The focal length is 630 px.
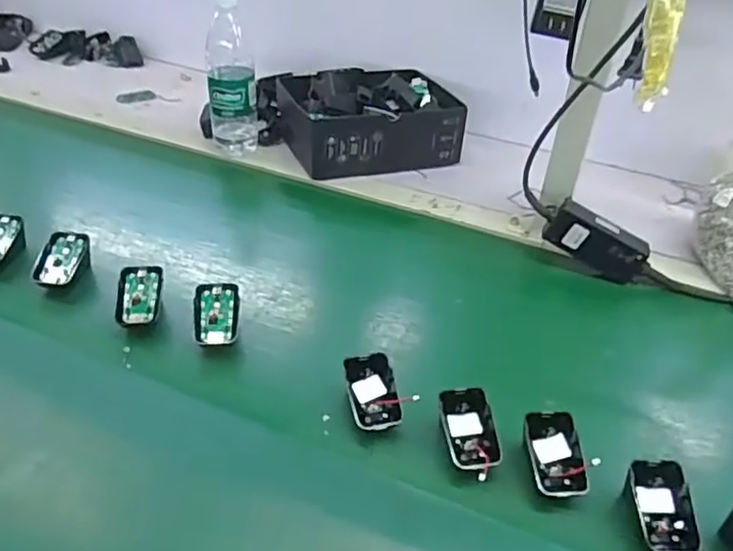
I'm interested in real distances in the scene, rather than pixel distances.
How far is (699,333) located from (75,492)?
69.2 centimetres

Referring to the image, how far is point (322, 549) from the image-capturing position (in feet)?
1.545

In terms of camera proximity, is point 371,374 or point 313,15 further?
point 313,15

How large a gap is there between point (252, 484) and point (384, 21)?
85.7 centimetres

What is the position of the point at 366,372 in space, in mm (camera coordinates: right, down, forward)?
(0, 88, 575)

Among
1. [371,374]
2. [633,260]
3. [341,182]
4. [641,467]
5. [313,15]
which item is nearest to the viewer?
[641,467]

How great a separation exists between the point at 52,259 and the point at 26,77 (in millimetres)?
657

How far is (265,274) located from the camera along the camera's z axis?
0.732 m

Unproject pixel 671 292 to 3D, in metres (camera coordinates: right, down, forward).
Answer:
(0.367, 0.021, 0.760)

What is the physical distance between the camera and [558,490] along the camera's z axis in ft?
1.672

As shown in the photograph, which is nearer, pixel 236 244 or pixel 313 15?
pixel 236 244

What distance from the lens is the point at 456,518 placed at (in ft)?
1.627

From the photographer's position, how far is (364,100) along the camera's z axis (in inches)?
38.19

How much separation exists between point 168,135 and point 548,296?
0.629 m

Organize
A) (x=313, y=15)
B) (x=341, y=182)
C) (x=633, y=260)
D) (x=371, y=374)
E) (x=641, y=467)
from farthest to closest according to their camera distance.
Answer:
(x=313, y=15)
(x=341, y=182)
(x=633, y=260)
(x=371, y=374)
(x=641, y=467)

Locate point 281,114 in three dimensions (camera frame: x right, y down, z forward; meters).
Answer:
(-0.131, -0.247, 0.971)

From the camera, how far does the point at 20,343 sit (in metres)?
0.629

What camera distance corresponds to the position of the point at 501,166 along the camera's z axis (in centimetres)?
95.4

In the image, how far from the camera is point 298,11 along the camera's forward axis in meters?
1.080

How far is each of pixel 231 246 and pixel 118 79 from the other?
1.961ft

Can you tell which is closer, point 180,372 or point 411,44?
point 180,372

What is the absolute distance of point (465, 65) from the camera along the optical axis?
3.610ft

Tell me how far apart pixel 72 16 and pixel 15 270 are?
0.866 metres
